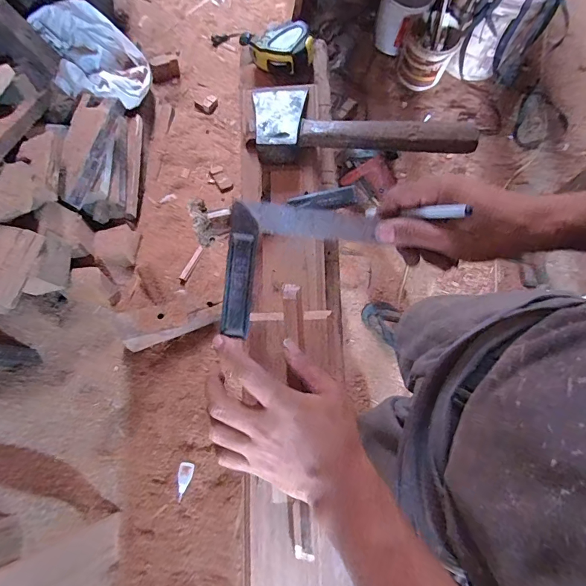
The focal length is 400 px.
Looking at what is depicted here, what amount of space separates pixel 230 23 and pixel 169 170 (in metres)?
0.722

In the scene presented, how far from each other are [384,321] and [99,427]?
0.864m

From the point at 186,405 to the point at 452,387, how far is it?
759 millimetres

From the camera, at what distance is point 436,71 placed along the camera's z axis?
1422 millimetres

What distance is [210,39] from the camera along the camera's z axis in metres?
1.556

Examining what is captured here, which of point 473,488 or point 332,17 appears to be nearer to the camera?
point 473,488

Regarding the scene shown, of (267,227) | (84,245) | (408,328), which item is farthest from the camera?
(84,245)

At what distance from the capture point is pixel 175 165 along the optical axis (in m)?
1.368

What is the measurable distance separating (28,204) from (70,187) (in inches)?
6.63

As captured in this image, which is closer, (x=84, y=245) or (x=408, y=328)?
(x=408, y=328)

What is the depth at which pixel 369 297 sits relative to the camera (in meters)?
1.302

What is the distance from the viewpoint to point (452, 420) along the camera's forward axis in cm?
35.2

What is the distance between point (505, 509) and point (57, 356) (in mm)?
1010

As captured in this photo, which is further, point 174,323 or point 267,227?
point 174,323

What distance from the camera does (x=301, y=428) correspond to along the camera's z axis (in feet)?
1.118

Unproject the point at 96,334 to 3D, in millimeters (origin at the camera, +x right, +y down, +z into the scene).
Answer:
(-499, 104, 1013)

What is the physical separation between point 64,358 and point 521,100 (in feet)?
5.574

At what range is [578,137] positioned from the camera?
1.460 m

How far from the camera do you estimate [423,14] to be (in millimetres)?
1377

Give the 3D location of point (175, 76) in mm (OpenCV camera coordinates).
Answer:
(-439, -809, 1498)

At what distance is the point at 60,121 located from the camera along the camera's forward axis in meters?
1.184

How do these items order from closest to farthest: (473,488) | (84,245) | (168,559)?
(473,488), (168,559), (84,245)

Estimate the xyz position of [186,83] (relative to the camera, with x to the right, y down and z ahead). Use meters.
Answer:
(-0.403, -0.789, 1.509)
